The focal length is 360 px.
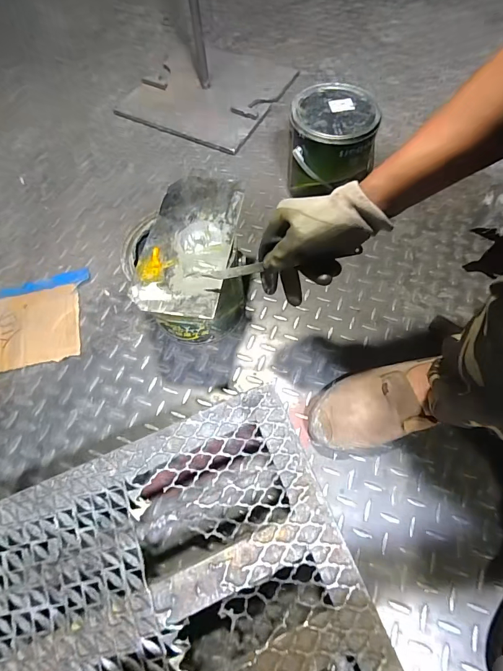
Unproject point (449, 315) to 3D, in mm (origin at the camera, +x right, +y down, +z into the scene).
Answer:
(341, -36, 604)

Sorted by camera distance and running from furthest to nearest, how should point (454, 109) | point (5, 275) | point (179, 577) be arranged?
1. point (5, 275)
2. point (179, 577)
3. point (454, 109)

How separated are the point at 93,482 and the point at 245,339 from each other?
0.296 meters

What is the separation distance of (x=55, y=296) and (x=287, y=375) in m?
0.438

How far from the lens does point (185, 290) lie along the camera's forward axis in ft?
1.506

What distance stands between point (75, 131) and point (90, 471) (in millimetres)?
800

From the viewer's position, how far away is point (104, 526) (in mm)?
414

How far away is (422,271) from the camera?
2.104 ft

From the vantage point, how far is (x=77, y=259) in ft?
2.285

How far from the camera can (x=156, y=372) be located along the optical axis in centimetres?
58.9

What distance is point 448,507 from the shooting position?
491mm

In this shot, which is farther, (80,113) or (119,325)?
(80,113)

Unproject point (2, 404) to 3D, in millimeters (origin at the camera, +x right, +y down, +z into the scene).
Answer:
(-389, 106, 583)

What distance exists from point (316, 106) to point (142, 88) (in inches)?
20.74

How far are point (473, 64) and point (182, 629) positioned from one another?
4.338 ft

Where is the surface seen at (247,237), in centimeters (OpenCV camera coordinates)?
(-0.7, -19.5, 70.2)

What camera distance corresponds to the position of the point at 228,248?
488mm

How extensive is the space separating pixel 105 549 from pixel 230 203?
458 mm

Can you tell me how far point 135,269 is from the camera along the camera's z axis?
478 mm

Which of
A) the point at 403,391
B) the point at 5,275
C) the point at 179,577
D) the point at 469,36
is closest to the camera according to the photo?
the point at 179,577

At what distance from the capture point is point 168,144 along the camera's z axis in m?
0.813

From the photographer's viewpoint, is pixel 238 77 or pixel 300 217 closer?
pixel 300 217

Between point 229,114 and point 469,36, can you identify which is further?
point 469,36
